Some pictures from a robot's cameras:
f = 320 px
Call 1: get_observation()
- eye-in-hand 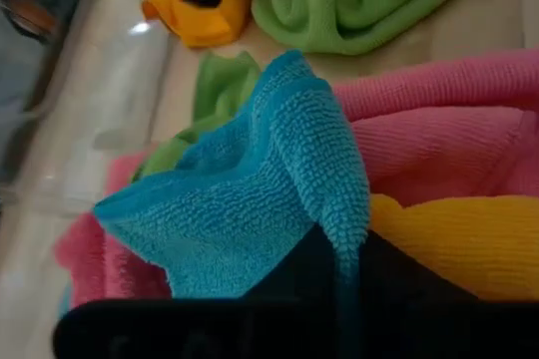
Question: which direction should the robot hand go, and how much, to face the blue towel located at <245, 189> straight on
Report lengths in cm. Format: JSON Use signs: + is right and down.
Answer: {"right_cm": -3.3, "down_cm": -1.6}

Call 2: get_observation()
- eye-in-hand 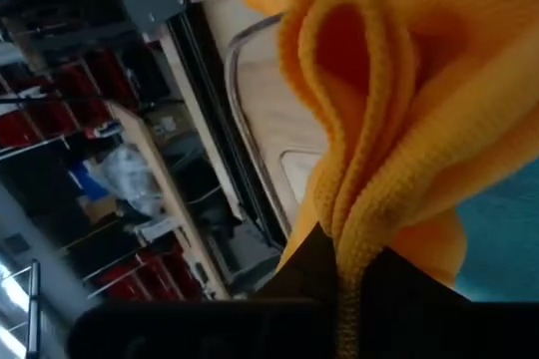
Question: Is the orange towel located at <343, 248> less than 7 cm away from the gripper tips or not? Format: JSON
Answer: {"value": true}

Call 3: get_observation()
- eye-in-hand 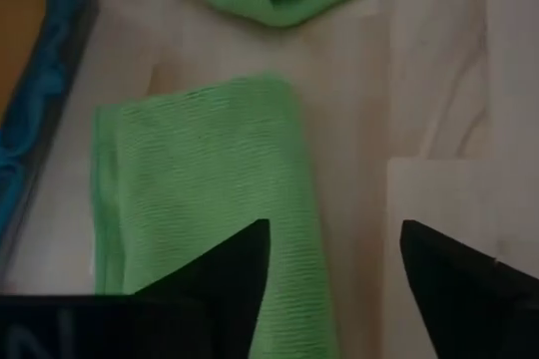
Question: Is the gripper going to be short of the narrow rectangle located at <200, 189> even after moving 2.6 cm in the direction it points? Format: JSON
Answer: {"value": true}

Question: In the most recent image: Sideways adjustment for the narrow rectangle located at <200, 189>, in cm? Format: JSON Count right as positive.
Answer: {"right_cm": -6.3}

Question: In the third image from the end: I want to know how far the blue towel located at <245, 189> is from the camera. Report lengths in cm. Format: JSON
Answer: {"value_cm": 10.8}

